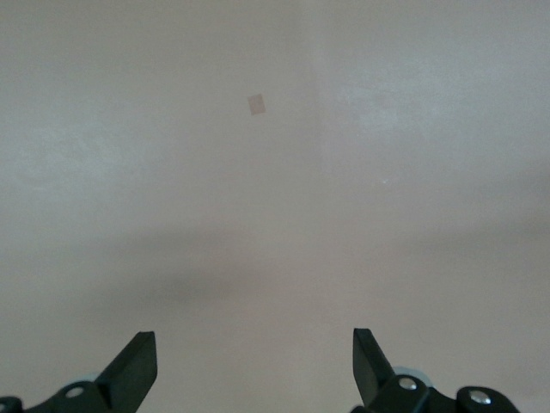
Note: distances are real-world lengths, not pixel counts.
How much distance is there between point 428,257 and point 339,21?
0.412 meters

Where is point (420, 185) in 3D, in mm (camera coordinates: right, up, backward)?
(237, 41, -550)

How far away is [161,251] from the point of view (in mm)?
570

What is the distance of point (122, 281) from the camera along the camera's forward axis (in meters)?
0.577

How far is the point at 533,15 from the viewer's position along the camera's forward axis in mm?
513

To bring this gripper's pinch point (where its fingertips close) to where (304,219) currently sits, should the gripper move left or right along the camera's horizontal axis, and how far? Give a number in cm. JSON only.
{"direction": "right", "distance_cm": 5.6}

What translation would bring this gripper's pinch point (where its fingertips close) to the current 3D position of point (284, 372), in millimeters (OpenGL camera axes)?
(23, -229, -434)

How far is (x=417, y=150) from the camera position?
1.779 ft

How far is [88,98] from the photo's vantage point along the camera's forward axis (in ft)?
1.757

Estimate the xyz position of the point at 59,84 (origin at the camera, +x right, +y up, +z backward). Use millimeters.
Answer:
(-352, 202, -533)

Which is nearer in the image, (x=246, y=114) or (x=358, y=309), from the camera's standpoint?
(x=246, y=114)

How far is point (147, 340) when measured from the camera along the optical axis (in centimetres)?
14.2

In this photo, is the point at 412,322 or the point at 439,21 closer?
the point at 439,21

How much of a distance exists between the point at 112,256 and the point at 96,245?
3.2 cm

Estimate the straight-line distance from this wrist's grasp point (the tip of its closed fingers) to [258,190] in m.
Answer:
0.402

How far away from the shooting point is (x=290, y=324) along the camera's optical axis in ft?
1.921

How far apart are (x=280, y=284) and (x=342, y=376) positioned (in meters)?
0.206

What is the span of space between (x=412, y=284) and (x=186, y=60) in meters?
0.527

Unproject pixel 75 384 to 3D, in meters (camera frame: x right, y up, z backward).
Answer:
(-0.066, -0.057, -0.108)

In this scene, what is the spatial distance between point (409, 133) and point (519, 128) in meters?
0.178

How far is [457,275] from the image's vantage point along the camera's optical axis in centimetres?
56.9

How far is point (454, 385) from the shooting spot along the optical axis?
23.27 inches

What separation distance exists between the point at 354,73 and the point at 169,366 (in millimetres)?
596

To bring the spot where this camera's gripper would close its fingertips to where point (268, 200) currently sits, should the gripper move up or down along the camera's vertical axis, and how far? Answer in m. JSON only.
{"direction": "up", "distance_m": 0.078}
